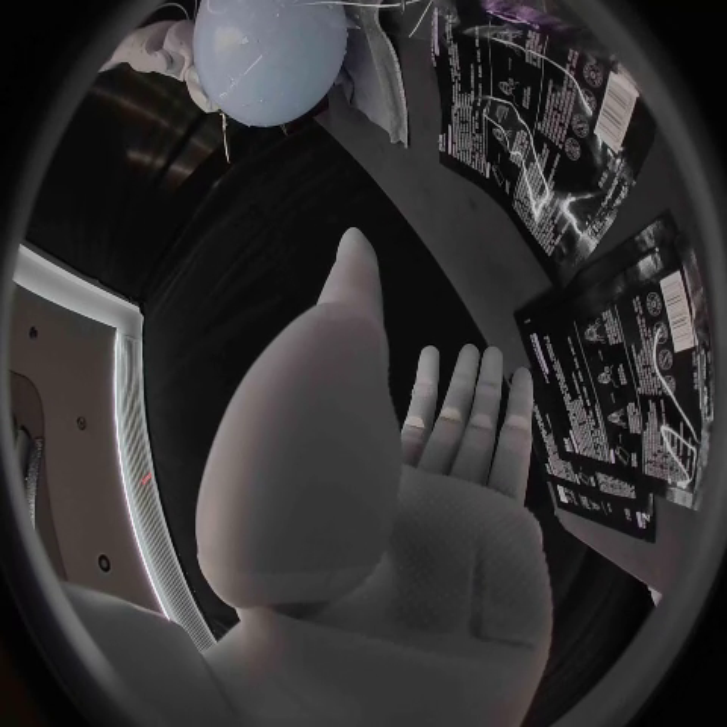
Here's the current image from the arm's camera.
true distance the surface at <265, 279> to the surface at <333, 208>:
14.8 in.
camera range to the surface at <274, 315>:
29.5 in.
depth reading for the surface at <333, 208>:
30.3 in.
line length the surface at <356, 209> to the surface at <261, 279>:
18.3 in.
